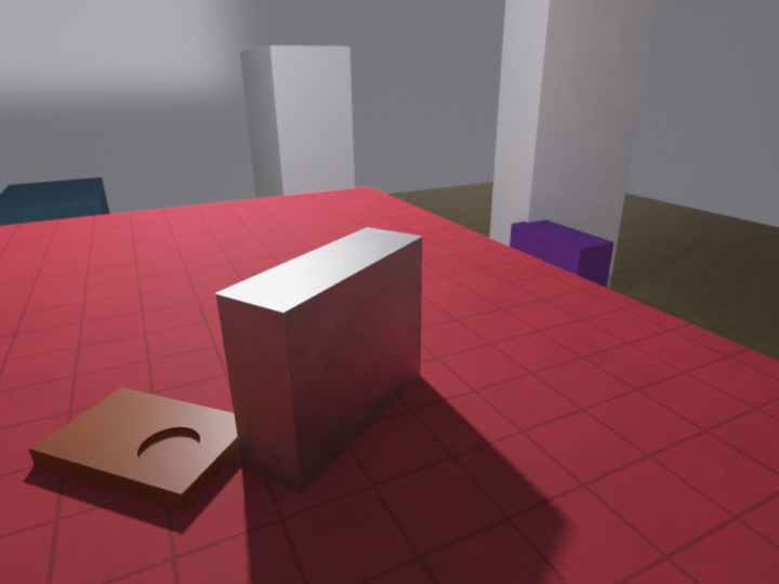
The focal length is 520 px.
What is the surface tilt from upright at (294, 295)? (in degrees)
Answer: Around 90 degrees.
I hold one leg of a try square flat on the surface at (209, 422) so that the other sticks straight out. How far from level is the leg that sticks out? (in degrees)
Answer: Around 90 degrees.
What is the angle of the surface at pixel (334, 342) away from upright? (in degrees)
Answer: Around 0 degrees.
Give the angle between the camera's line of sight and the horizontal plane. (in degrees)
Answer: Around 23 degrees.
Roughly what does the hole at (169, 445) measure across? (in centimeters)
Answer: Around 3.4 cm.
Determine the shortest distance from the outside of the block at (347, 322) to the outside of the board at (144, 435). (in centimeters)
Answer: Around 0.7 cm.
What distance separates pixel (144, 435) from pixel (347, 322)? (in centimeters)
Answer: Around 14.1 cm.
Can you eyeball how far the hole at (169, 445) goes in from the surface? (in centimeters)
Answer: Around 0.4 cm.
